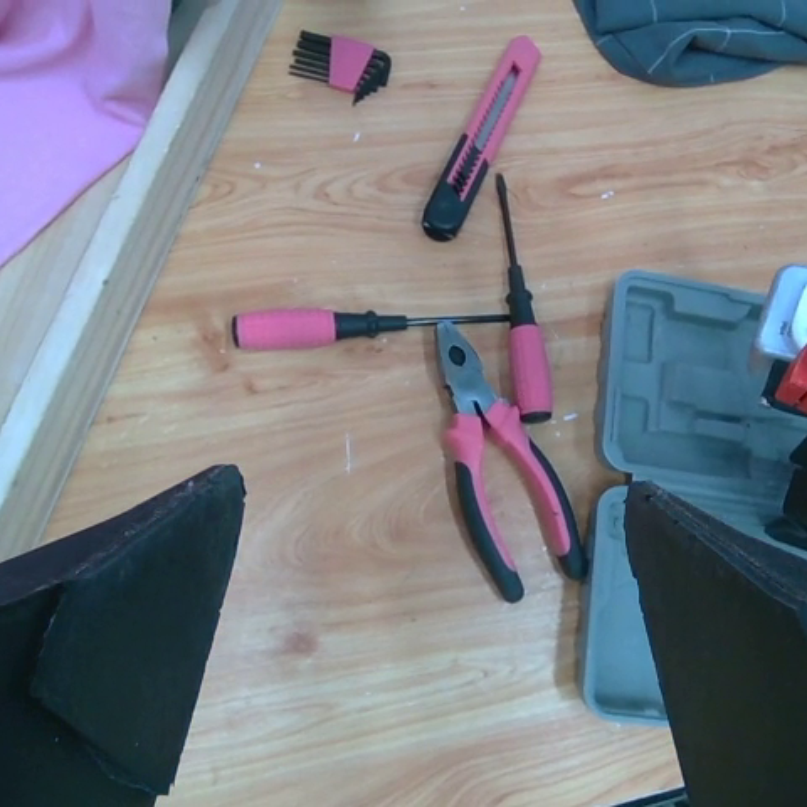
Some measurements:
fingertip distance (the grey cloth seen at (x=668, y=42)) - 406 millimetres
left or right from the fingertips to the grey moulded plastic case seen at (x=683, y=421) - right
